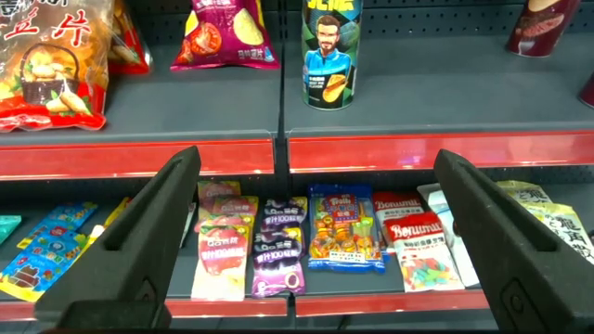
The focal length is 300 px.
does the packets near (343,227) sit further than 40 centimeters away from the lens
Yes
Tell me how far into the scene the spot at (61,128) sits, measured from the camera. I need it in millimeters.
About 369 millimeters from the camera.
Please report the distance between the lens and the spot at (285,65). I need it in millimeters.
The camera is 483 millimeters from the spot at (285,65).
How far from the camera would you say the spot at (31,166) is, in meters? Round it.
Its depth is about 0.36 meters.
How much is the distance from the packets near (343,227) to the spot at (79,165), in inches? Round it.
They're about 20 inches apart.
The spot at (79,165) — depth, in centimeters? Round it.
It's 36 centimeters away.
